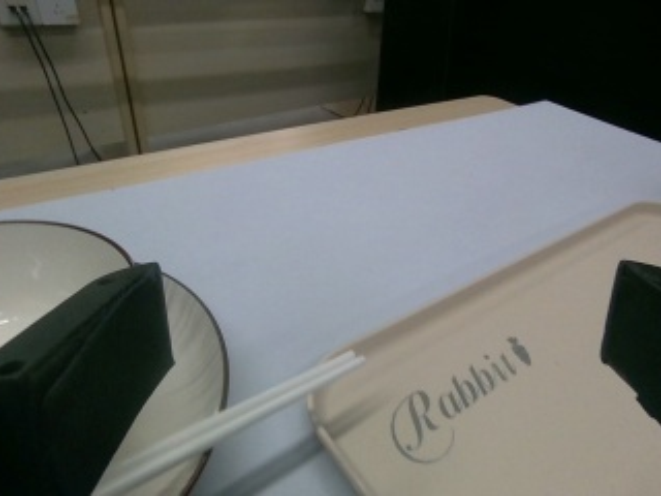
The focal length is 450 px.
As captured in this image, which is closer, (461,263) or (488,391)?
(488,391)

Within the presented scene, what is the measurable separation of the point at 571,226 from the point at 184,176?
1.075 feet

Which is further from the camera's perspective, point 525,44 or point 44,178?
point 525,44

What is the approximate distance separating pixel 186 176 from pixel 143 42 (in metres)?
1.164

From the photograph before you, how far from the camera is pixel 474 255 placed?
32.4 cm

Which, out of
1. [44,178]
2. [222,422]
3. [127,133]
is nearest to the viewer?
[222,422]

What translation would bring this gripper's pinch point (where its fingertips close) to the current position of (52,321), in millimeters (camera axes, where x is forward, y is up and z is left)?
(-44, -4, 55)

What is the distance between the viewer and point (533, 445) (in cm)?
20.2

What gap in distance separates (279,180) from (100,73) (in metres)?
1.156

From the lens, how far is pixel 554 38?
1.140 meters

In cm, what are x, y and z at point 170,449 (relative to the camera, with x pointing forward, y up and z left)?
(15.3, -6.9, 5.5)

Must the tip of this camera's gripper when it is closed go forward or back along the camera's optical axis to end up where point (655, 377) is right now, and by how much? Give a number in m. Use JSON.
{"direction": "back", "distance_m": 0.038}

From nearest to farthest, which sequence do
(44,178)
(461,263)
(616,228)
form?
(461,263)
(616,228)
(44,178)

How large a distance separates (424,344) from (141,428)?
14.6 centimetres

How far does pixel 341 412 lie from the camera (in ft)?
0.685

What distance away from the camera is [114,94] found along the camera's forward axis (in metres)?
1.324

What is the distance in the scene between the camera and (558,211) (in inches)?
15.21

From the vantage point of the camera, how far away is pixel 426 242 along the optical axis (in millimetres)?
333

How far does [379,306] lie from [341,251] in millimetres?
60

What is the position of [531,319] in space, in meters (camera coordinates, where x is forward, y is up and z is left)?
(0.270, -0.044, -0.123)

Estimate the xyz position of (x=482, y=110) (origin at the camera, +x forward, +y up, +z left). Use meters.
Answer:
(0.663, 0.205, -0.228)

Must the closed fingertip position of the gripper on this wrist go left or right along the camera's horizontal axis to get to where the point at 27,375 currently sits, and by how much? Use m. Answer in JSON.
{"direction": "left", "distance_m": 0.050}

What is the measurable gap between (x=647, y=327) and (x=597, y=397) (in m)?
0.181

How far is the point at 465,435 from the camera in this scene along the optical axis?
20.4 centimetres

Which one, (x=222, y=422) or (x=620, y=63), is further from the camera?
(x=620, y=63)

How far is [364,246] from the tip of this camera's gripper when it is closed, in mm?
210

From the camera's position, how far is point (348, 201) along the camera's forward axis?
373mm
